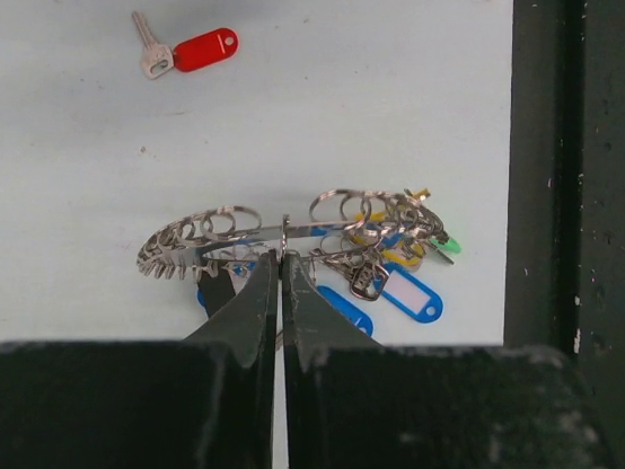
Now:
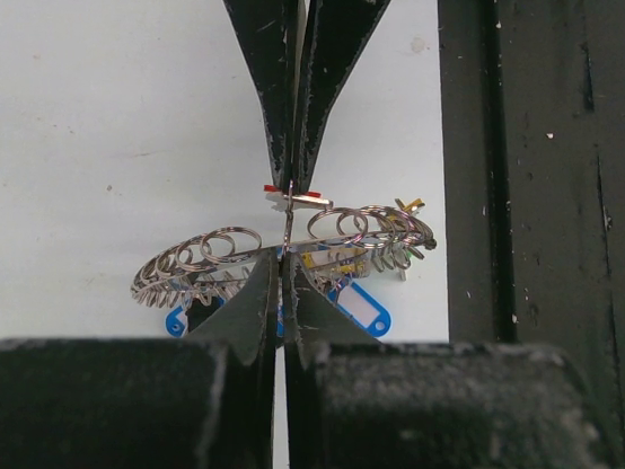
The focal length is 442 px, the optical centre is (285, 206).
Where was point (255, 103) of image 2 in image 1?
[301, 57]
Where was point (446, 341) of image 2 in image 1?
[500, 320]
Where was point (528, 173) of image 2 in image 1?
[606, 142]
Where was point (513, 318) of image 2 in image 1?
[576, 300]
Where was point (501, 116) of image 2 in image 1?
[580, 77]
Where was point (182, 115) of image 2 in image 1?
[219, 70]
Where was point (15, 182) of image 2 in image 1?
[43, 140]
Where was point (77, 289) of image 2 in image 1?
[112, 255]
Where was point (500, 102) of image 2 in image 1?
[580, 59]
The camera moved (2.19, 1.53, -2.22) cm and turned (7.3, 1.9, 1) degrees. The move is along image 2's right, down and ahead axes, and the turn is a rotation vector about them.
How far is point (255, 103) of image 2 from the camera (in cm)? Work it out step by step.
Same point in image 1: (301, 57)
Lens distortion: small
Corrected for the turn = (301, 57) rotated by (-7.3, -1.9, -1) degrees = (284, 117)
Parallax in x = 284 − 255 = 29 px
Pixels from centre = 284 − 285 = -1 px
Depth = (focal length × move right − pixels from centre × move ahead) ÷ parallax = (442 × 2.19 − (-1) × (-2.22)) ÷ 29 = (967.98 − 2.22) ÷ 29 = 965.76 ÷ 29 = 33.3 cm
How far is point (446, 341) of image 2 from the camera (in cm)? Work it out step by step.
Same point in image 1: (500, 320)
Lens distortion: small
Corrected for the turn = (500, 320) rotated by (-7.3, -1.9, -1) degrees = (493, 376)
Parallax in x = 493 − 446 = 47 px
Pixels from centre = 493 − 285 = 208 px
Depth = (focal length × move right − pixels from centre × move ahead) ÷ parallax = (442 × 2.19 − 208 × (-2.22)) ÷ 47 = (967.98 − (-461.76)) ÷ 47 = 1429.74 ÷ 47 = 30.4 cm
